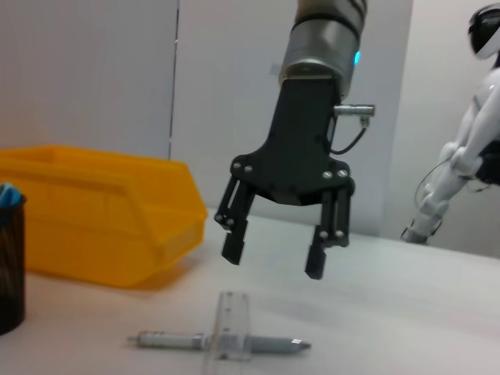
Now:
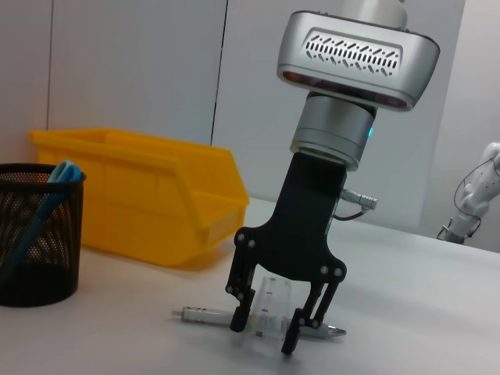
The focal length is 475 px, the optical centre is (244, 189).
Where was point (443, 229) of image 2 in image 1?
[406, 229]
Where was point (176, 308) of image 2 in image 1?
[132, 333]
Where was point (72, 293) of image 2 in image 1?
[18, 324]
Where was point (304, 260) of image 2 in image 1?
moved
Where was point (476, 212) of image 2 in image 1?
[437, 211]
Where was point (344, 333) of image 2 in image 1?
[309, 347]
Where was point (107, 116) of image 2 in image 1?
[55, 133]
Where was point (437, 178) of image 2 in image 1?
[397, 180]
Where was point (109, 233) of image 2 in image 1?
[60, 256]
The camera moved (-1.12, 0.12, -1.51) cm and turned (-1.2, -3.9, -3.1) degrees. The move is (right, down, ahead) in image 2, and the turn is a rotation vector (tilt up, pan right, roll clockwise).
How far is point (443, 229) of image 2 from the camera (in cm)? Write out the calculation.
Same point in image 1: (406, 229)
Lens distortion: small
With the camera's turn undone = (406, 229) rotated by (1.2, 3.9, 3.1) degrees = (440, 230)
Parallax in x = 440 − 443 = -3 px, too small to triangulate
Depth by eye ≈ 207.2 cm
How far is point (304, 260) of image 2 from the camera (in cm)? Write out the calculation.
Same point in image 1: it moved, so can't triangulate
Depth by eye ≈ 34.3 cm
